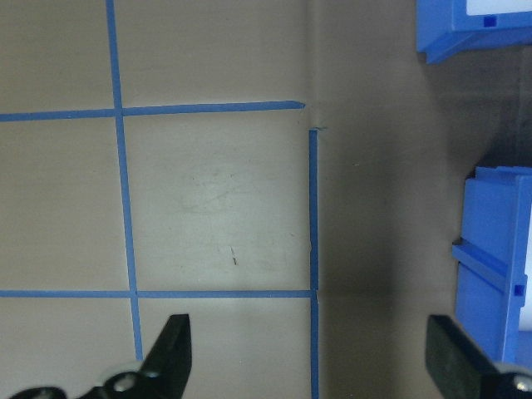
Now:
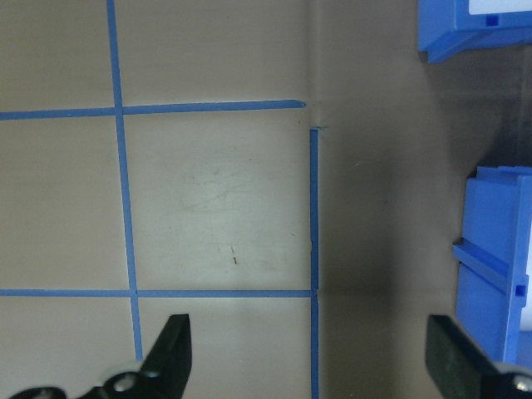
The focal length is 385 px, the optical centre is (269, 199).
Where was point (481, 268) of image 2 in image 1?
[480, 268]
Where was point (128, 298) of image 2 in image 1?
[128, 299]
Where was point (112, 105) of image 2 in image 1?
[112, 106]
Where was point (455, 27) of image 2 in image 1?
[453, 28]
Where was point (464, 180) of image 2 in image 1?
[463, 181]
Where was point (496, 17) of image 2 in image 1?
[494, 18]
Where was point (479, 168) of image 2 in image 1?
[477, 168]
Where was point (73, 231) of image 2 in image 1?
[73, 232]
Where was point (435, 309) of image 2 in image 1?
[434, 309]
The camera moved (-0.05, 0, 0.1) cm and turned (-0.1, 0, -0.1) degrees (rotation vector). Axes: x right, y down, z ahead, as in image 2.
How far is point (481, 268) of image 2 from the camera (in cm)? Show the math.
In image 1: (480, 268)
Lens distortion: small
With the camera's turn undone = (480, 268) rotated by (0.1, 0, 0.1) degrees = (480, 268)
Parallax in x = 480 - 481 = -1 px, too small to triangulate
Estimated depth ≈ 40.0 cm
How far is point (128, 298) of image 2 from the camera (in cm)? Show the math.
In image 1: (128, 299)
Lens distortion: small
With the camera's turn undone = (128, 299) rotated by (0.1, 0, 0.1) degrees = (128, 298)
Parallax in x = 128 - 128 = 0 px, too small to triangulate
Estimated depth ≈ 51.9 cm
